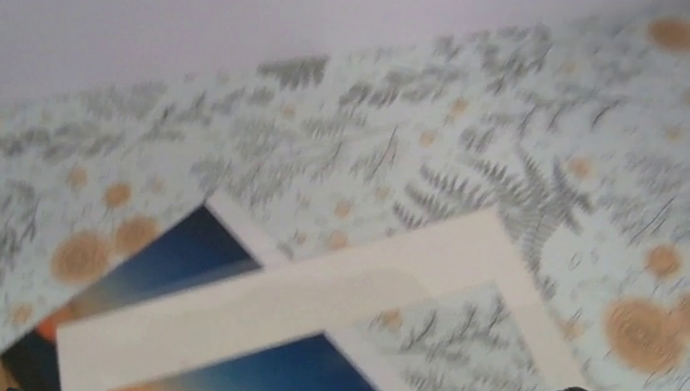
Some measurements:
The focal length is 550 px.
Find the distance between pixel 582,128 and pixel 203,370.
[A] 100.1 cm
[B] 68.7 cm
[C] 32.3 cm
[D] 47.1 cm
C

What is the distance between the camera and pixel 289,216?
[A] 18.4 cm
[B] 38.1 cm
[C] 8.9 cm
B

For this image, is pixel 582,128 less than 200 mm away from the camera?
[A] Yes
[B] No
B

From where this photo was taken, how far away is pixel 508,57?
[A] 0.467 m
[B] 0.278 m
A

